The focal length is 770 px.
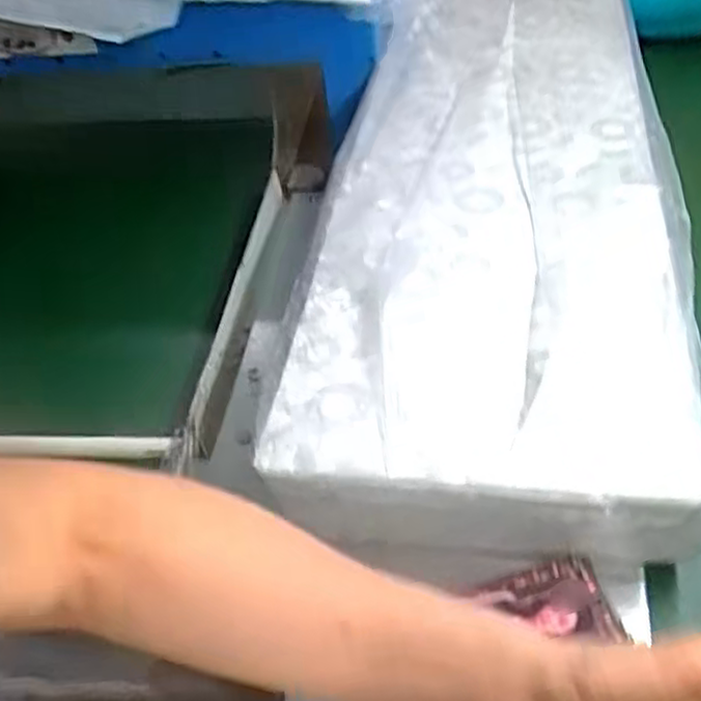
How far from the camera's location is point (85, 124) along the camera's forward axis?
111.0 cm

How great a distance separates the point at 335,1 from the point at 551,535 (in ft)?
2.007

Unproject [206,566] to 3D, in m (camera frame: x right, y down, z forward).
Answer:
(-0.056, 0.086, 0.307)

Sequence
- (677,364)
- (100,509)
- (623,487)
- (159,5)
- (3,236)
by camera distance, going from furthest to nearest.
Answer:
(3,236) > (159,5) > (677,364) > (623,487) > (100,509)

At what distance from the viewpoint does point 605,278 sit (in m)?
0.611

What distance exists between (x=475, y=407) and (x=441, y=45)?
550 millimetres

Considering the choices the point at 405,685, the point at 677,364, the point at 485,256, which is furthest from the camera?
the point at 485,256

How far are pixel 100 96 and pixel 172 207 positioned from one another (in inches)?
7.36

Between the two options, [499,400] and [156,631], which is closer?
[156,631]

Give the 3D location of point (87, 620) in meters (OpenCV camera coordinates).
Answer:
(-0.106, 0.109, 0.317)

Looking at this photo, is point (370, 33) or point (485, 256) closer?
point (485, 256)

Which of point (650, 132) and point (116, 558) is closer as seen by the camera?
point (116, 558)

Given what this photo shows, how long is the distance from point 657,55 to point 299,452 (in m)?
0.842

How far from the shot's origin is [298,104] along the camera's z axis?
1.017 m

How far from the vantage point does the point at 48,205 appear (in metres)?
1.232

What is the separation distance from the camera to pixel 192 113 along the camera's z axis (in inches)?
43.34

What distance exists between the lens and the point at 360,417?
1.800 ft

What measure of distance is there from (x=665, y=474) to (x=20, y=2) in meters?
0.842

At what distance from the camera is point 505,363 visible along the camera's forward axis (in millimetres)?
580

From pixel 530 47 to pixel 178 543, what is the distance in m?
0.796

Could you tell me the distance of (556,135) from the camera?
0.775m

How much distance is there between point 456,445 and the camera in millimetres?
532

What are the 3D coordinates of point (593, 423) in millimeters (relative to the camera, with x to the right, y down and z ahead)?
(168, 51, 524)
